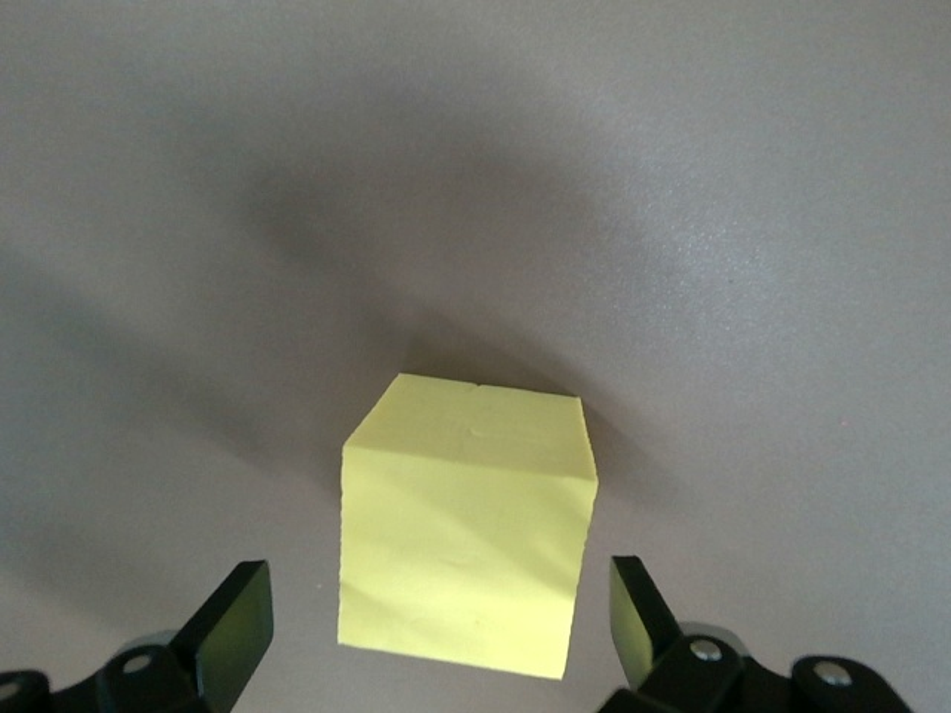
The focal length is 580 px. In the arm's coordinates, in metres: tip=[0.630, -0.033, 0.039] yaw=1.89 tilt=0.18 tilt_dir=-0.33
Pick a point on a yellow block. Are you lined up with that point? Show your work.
Yellow block: at (470, 482)
Spot straight below the gripper: (441, 568)
Error right in the image ≈ 0.011 m
Error up in the image ≈ 0.036 m
Image right, in the arm's axes = (cos(yaw), sin(yaw)) = (cos(1.89), sin(1.89)) = (-0.314, 0.949)
Image up, in the arm's axes = (-sin(yaw), cos(yaw)) = (-0.949, -0.314)
Move = error right · image right + error up · image up = 0.011 · (-0.314, 0.949) + 0.036 · (-0.949, -0.314) = (-0.038, -0.001) m
Goal = tip + move = (0.630, -0.033) + (-0.038, -0.001) = (0.592, -0.034) m
Length of the move = √((-0.038)² + (-0.001)²) = 0.038 m
Lined up (within 0.02 m)? 0.038 ≥ 0.02, so no
